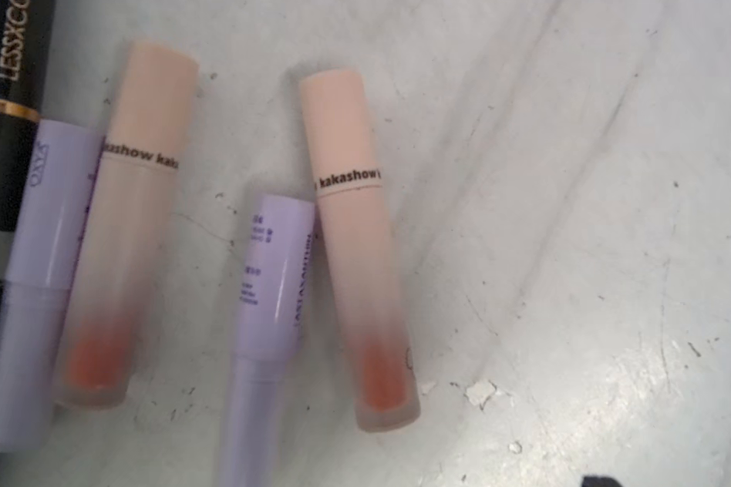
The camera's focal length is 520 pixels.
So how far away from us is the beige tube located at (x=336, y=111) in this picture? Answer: roughly 0.140 metres
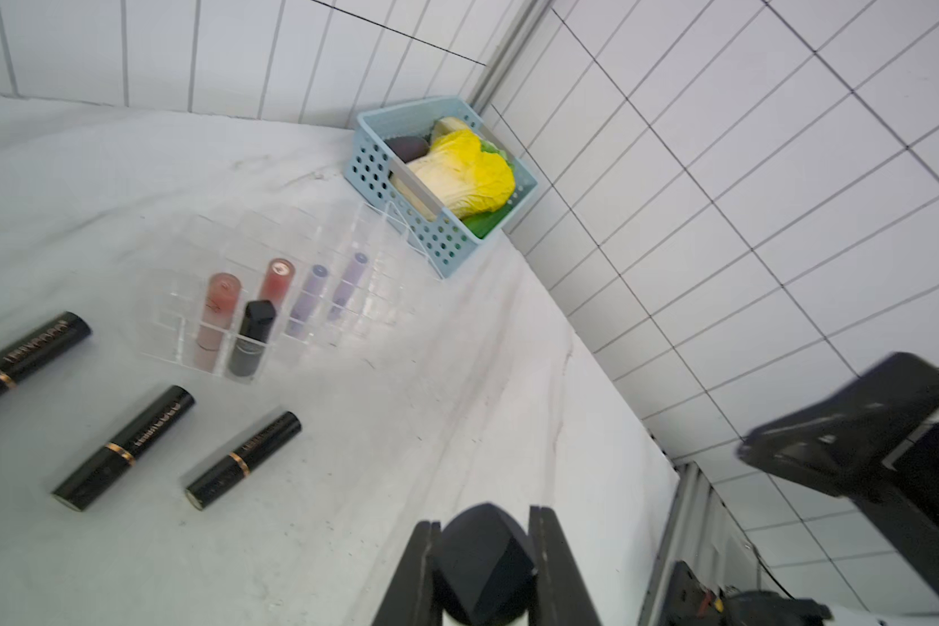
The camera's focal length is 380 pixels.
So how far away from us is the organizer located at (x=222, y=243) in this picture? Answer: roughly 0.355 metres
